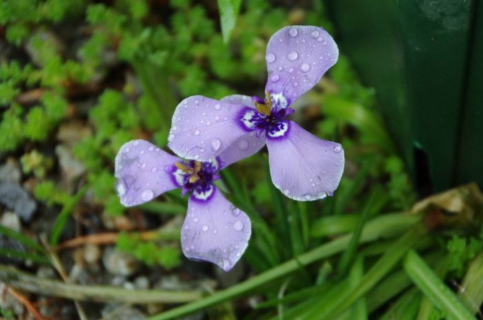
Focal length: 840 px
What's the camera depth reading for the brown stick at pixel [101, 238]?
Somewhere near 337 mm.

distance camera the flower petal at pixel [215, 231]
Maybe 238 mm.

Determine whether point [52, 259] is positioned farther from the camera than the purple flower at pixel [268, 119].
yes

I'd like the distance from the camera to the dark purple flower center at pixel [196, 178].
Somewhere near 243 mm.

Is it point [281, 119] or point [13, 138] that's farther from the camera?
Point [13, 138] is farther.

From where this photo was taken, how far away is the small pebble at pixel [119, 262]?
Around 330 mm.

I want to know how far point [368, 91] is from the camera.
Close to 356 mm.

